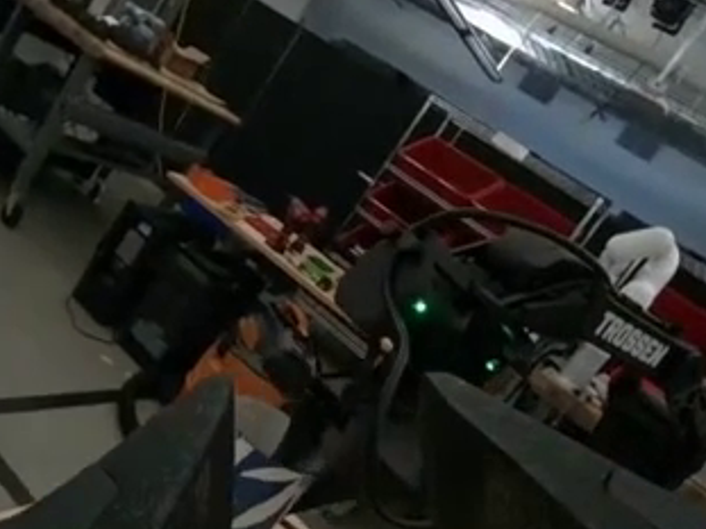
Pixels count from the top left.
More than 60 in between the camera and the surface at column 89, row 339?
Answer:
Yes.
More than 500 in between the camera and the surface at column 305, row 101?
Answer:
No.
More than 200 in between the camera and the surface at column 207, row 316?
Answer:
No.
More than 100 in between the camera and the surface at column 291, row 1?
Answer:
Yes.
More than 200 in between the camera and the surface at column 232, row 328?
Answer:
No.
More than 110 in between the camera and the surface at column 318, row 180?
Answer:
Yes.
